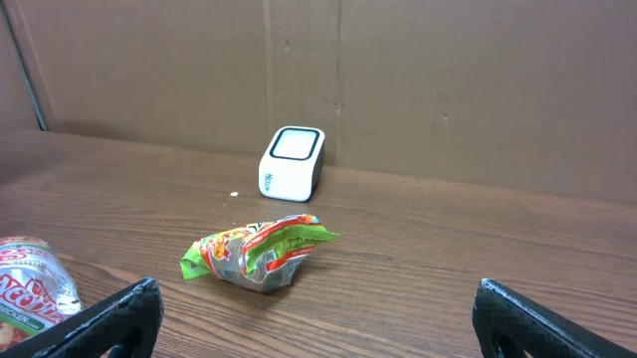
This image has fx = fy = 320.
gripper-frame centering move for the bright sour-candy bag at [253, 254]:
left 0.060 metres, down 0.119 metres
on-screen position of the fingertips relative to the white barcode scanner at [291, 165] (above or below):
below
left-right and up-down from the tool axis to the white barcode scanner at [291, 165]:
left 0.041 metres, down 0.122 metres
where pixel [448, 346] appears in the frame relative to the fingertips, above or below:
below
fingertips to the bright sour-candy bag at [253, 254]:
0.219 metres
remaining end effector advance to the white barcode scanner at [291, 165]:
0.397 metres
